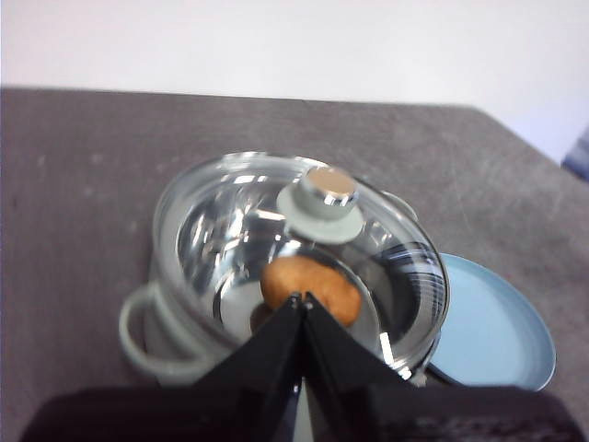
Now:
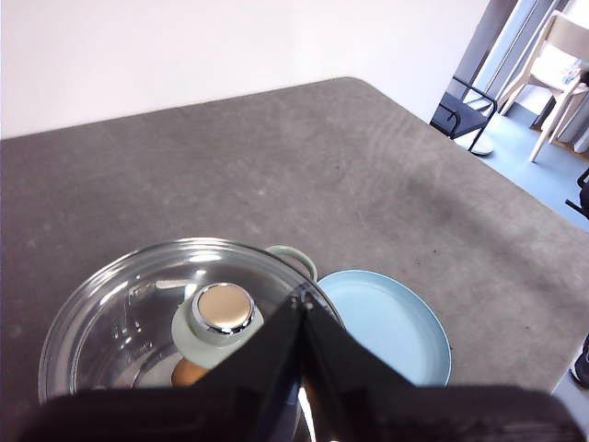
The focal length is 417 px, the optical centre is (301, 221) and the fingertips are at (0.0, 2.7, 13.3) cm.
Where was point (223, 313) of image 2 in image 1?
[329, 186]
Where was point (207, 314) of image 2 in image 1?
[315, 181]
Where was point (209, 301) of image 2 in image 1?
[318, 176]
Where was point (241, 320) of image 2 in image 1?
[343, 195]
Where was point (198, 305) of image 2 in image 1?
[307, 175]
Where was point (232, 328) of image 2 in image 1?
[335, 199]
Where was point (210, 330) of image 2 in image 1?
[316, 196]
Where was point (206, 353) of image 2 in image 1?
[307, 222]
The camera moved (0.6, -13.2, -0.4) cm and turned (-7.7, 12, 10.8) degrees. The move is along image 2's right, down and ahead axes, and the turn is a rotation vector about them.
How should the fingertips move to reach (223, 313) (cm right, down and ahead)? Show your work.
In image 1: (329, 186)
Lens distortion: small
Corrected for the turn = (329, 186) rotated by (7.7, -12, -10.8) degrees = (229, 132)
Shift in y = 132 - 313 = -181 px
Pixels from centre = 132 - 221 = -89 px
Depth = (focal length * move down - pixels from centre * move ahead) / shift = (417 * (-13.2) - (-89) * (-0.4)) / (-181) = (-5504.4 - 35.6) / (-181) = -5540 / (-181) = 30.6 cm
Right of the camera = (x - centre x) * depth / focal length = (223 - 301) * 30.6 / 417 = -5.7 cm
Down from the camera = (y - centre y) * depth / focal length = (313 - 221) * 30.6 / 417 = 6.8 cm
From the fingertips = (right, down, depth) - fingertips = (-5.7, 6.8, 30.6) - (0.0, 2.7, 13.3) = (-5.7, 4.1, 17.3) cm
If I closed now, would that point be between the fingertips? no
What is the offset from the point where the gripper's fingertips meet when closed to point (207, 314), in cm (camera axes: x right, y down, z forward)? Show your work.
In image 1: (315, 181)
Lens distortion: small
Corrected for the turn = (315, 181) rotated by (7.7, -12, -10.8) degrees = (213, 129)
Shift in y = 129 - 314 = -185 px
Pixels from centre = 129 - 221 = -92 px
Depth = (focal length * move down - pixels from centre * move ahead) / shift = (417 * (-13.2) - (-92) * (-0.4)) / (-185) = (-5504.4 - 36.8) / (-185) = -5541.2 / (-185) = 30.0 cm
Right of the camera = (x - centre x) * depth / focal length = (207 - 301) * 30.0 / 417 = -6.8 cm
Down from the camera = (y - centre y) * depth / focal length = (314 - 221) * 30.0 / 417 = 6.7 cm
From the fingertips = (right, down, depth) - fingertips = (-6.8, 6.7, 30.0) - (0.0, 2.7, 13.3) = (-6.8, 4.0, 16.7) cm
If I closed now, would that point be between the fingertips? no
